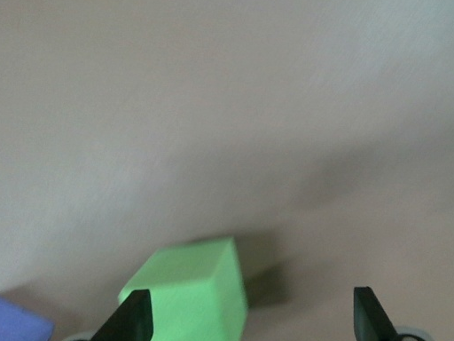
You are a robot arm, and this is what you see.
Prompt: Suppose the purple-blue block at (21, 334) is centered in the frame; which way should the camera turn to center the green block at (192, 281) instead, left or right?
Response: right

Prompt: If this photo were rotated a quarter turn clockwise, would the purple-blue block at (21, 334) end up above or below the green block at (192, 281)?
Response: above

